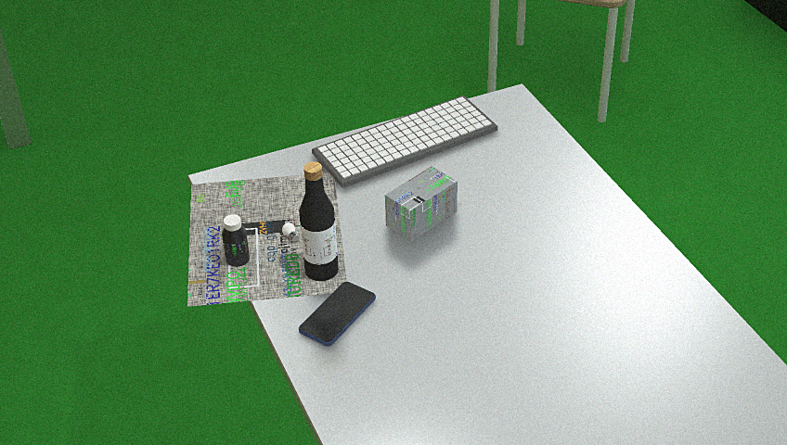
The phone at (337, 313) has a depth from the camera of 2.03 m.
Point (409, 213) appears at a camera distance of 2.14 m.
The box at (421, 203) lies at roughly 2.15 m from the camera.
The bottle at (317, 227) and the keyboard at (403, 140) are 0.43 m apart.
Straight-line distance, point (303, 322) to the phone at (337, 313): 0.06 m.
The image puts the bottle at (317, 227) at a depth of 2.03 m.
Looking through the camera, the keyboard at (403, 140) is about 2.39 m away.
The range from the camera to point (46, 311) is 3.35 m.
